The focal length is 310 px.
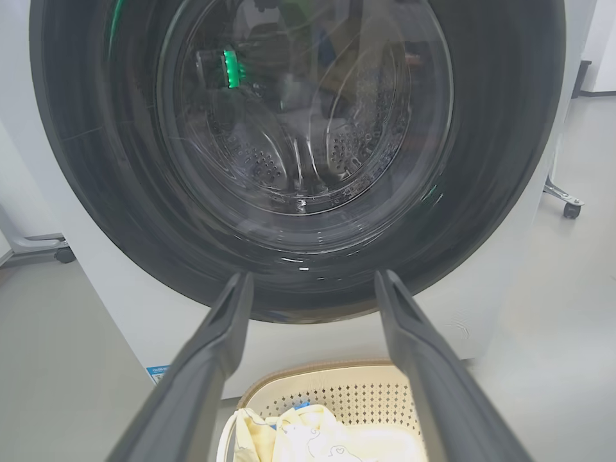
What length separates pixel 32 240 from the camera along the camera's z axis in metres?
1.02

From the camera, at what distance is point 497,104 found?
12.16 inches

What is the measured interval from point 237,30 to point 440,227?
297mm

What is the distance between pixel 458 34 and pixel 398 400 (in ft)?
1.51

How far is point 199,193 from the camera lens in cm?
36.8

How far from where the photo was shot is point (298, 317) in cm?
40.2

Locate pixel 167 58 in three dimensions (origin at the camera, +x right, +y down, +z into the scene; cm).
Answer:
(-13.5, -16.6, 30.5)

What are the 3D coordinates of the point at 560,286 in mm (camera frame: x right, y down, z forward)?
(602, 133, 735)

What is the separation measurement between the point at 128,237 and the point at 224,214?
10.6 centimetres

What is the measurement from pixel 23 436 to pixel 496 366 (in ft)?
2.83

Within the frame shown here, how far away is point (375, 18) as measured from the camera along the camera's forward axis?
31.0 cm

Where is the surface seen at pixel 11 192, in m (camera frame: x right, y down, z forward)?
(-0.915, -0.119, 0.941)

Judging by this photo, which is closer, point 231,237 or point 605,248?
point 231,237

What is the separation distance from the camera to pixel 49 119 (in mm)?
268

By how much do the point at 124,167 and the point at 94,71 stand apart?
0.09m

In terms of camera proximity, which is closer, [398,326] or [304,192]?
[398,326]

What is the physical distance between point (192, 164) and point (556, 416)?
2.150ft

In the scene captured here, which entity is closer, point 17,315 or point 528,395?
point 528,395

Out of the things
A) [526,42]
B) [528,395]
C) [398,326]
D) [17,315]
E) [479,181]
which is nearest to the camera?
[398,326]

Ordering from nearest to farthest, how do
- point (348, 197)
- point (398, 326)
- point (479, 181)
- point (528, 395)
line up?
point (398, 326), point (479, 181), point (348, 197), point (528, 395)

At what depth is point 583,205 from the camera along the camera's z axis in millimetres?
1063

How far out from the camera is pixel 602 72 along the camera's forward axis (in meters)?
2.43

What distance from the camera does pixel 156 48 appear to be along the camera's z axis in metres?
0.29
